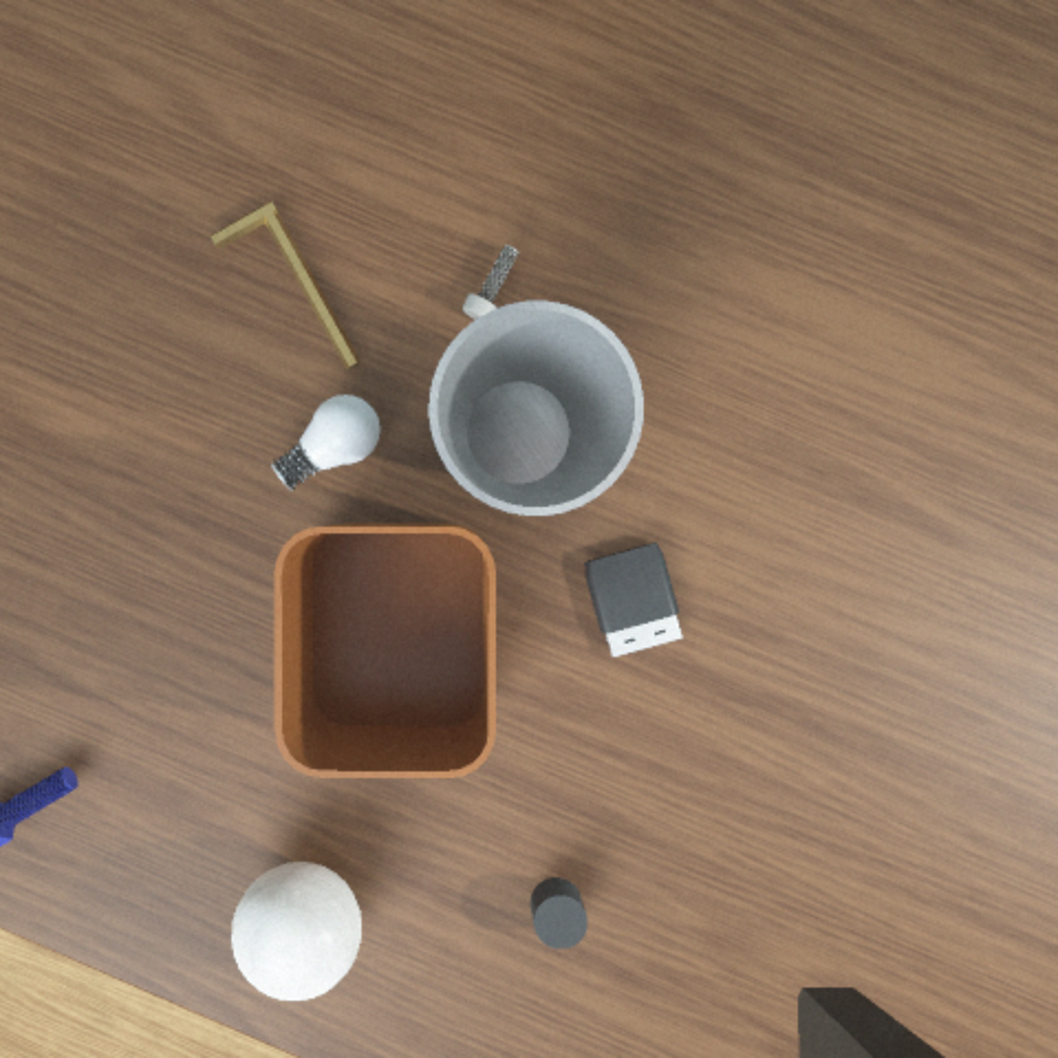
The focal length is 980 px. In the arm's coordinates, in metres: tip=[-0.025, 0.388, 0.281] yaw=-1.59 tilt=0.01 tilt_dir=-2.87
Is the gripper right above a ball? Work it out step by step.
Ball: at (296, 931)
Spot straight below the gripper: (440, 657)
Error right in the image ≈ -0.060 m
Error up in the image ≈ -0.106 m
Image right, in the arm's axes = (cos(yaw), sin(yaw)) = (cos(-1.59), sin(-1.59)) = (-0.019, -1.000)
Image up, in the arm's axes = (-sin(yaw), cos(yaw)) = (1.000, -0.019)
Move = error right * image right + error up * image up = -0.060 * (-0.019, -1.000) + (-0.106) * (1.000, -0.019) = (-0.105, 0.062) m
New position = tip + move = (-0.025, 0.388) + (-0.105, 0.062) = (-0.130, 0.450) m
Distance to move = sqrt((-0.105)^2 + 0.062^2) = 0.122 m
Lined up (within 0.02 m)? 0.122 >= 0.02, so no
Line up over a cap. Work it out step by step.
Cap: at (558, 913)
Spot straight below the gripper: (440, 657)
Error right in the image ≈ 0.052 m
Error up in the image ≈ -0.112 m
Image right, in the arm's axes = (cos(yaw), sin(yaw)) = (cos(-1.59), sin(-1.59)) = (-0.019, -1.000)
Image up, in the arm's axes = (-sin(yaw), cos(yaw)) = (1.000, -0.019)
Move = error right * image right + error up * image up = 0.052 * (-0.019, -1.000) + (-0.112) * (1.000, -0.019) = (-0.113, -0.050) m
New position = tip + move = (-0.025, 0.388) + (-0.113, -0.050) = (-0.138, 0.338) m
Distance to move = sqrt((-0.113)^2 + (-0.050)^2) = 0.124 m
Lined up already (within 0.02 m)? 0.124 >= 0.02, so no
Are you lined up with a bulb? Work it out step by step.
Bulb: at (331, 439)
Spot straight below the gripper: (440, 657)
Error right in the image ≈ -0.046 m
Error up in the image ≈ 0.099 m
Image right, in the arm's axes = (cos(yaw), sin(yaw)) = (cos(-1.59), sin(-1.59)) = (-0.019, -1.000)
Image up, in the arm's axes = (-sin(yaw), cos(yaw)) = (1.000, -0.019)
Move = error right * image right + error up * image up = -0.046 * (-0.019, -1.000) + 0.099 * (1.000, -0.019) = (0.100, 0.044) m
New position = tip + move = (-0.025, 0.388) + (0.100, 0.044) = (0.075, 0.432) m
Distance to move = sqrt(0.100^2 + 0.044^2) = 0.109 m
Lined up (within 0.02 m)? 0.109 >= 0.02, so no
